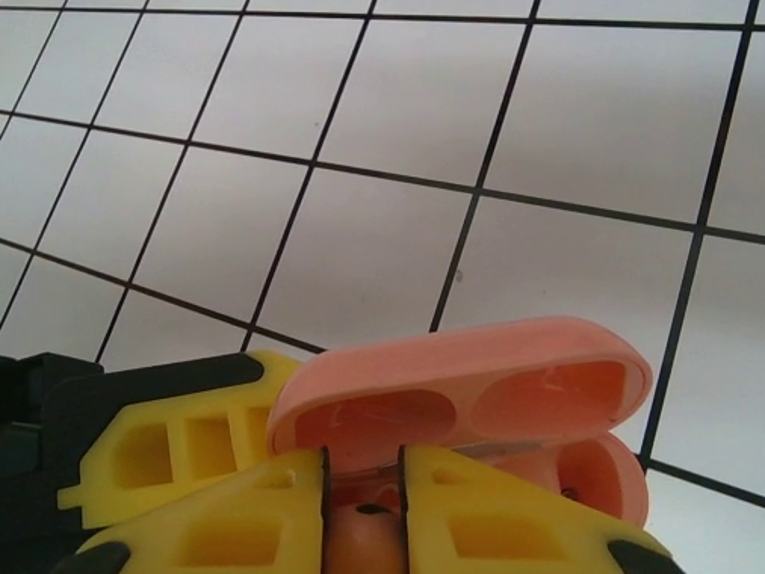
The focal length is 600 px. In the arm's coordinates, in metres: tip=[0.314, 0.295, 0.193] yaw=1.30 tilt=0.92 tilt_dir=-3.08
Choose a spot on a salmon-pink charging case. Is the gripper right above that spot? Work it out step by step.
Salmon-pink charging case: pixel (528, 396)
Going straight down, the gripper lands at: (365, 480)
Gap right in the image ≈ 0.025 m
Gap up in the image ≈ 0.012 m
Image right, in the arm's axes = (cos(yaw), sin(yaw)) = (cos(1.30), sin(1.30)) = (0.267, 0.964)
Image up, in the arm's axes = (-sin(yaw), cos(yaw)) = (-0.964, 0.267)
Move = gap right · image right + gap up · image up = 0.025 · (0.267, 0.964) + 0.012 · (-0.964, 0.267) = (-0.005, 0.027) m
Goal = tip + move = (0.314, 0.295) + (-0.005, 0.027) = (0.309, 0.322) m
Distance to move = √((-0.005)² + 0.027²) = 0.027 m
Lined up (within 0.02 m)? 0.027 ≥ 0.02, so no
